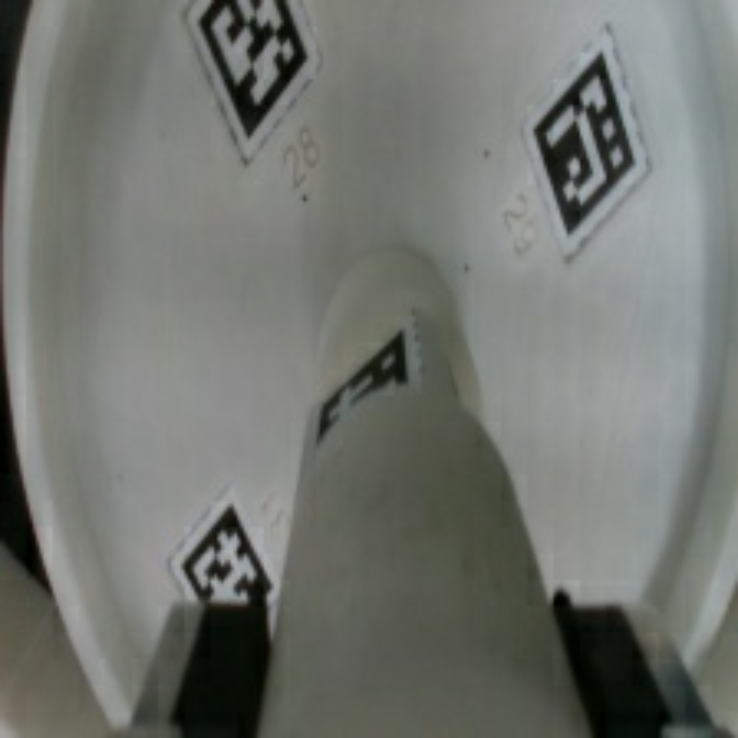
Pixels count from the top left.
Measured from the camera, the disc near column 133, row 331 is 145 millimeters away.
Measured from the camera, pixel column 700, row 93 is 133 millimeters away.
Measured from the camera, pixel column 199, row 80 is 134 millimeters away.
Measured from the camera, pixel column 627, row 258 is 142 millimeters away.
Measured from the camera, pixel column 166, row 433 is 150 millimeters away.
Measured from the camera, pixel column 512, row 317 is 145 millimeters away.
